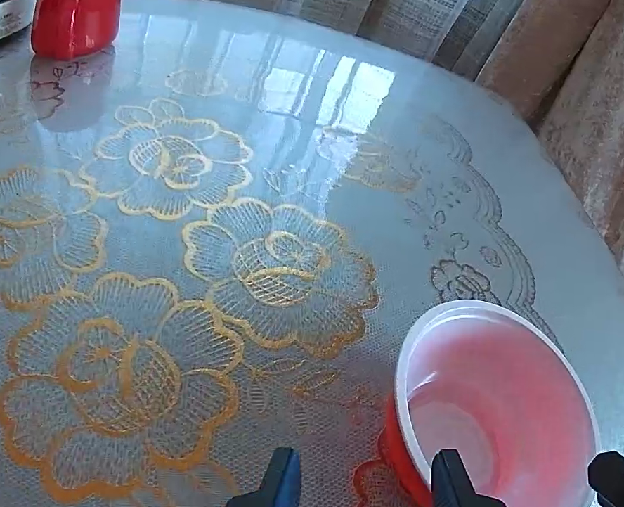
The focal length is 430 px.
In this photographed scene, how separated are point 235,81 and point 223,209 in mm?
179

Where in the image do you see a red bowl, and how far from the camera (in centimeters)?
(498, 411), 20.0 centimeters

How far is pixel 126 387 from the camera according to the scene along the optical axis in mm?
170

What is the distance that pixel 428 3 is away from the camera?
0.777 m

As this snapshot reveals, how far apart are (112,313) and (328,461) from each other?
0.123m

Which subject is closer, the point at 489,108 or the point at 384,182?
the point at 384,182

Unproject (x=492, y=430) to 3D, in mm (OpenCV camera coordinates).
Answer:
(96, 92, 202)

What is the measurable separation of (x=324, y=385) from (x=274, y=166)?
6.61 inches

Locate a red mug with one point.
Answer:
[80,6]

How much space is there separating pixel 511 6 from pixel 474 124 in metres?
0.427

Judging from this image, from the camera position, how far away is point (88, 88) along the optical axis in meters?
0.314

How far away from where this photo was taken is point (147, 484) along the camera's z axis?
14.4 cm

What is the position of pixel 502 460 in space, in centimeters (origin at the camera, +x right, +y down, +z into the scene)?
(10.0, 10.6, 19.2)

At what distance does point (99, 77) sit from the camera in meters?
0.329

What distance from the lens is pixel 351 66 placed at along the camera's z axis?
1.624 feet

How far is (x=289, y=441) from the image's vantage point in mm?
176

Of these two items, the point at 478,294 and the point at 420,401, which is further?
the point at 478,294

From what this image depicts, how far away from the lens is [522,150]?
1.695 ft

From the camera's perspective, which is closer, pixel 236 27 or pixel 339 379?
pixel 339 379
